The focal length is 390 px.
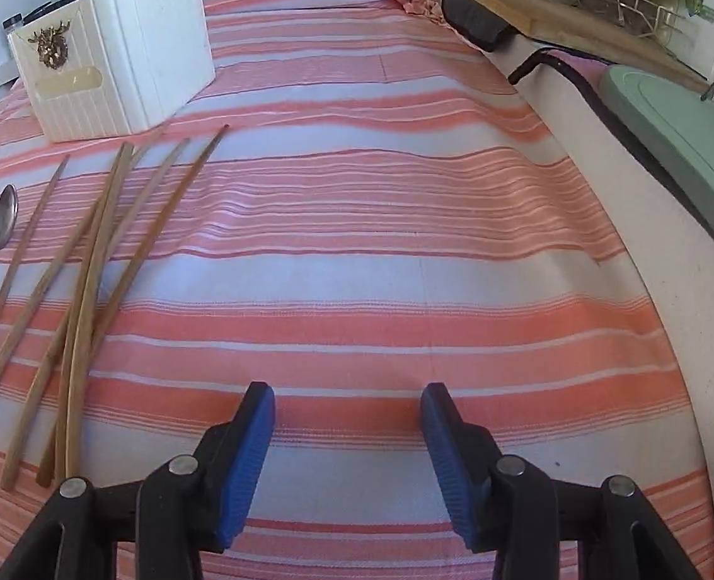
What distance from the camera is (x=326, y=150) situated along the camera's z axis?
0.217 meters

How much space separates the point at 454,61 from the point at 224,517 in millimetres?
390

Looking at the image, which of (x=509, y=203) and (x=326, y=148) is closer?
(x=509, y=203)

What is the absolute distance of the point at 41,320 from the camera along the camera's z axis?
0.461 ft

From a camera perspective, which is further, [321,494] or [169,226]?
[169,226]

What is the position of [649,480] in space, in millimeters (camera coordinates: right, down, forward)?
(100, 65, 92)

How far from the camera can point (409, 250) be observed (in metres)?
0.166

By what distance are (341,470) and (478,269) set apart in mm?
98

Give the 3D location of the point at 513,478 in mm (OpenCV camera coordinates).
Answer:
(33, 40, 71)

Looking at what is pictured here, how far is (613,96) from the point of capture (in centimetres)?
14.0

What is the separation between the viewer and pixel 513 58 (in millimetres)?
262

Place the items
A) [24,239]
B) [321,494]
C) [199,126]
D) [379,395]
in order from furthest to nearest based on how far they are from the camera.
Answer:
1. [199,126]
2. [24,239]
3. [379,395]
4. [321,494]

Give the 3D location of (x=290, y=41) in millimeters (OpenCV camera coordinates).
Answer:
(-75, -289, 379)

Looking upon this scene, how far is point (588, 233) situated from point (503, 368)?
0.090 m

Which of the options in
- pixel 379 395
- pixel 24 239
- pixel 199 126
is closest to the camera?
pixel 379 395

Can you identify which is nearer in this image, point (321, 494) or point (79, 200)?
point (321, 494)

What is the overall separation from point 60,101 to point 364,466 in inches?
13.65

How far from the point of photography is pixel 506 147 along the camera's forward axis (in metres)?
0.208

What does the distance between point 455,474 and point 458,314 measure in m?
0.075

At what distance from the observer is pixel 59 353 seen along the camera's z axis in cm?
13.1

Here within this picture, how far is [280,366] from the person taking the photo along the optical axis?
133 mm

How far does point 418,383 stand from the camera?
0.128 metres

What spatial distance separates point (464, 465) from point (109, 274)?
0.171 metres
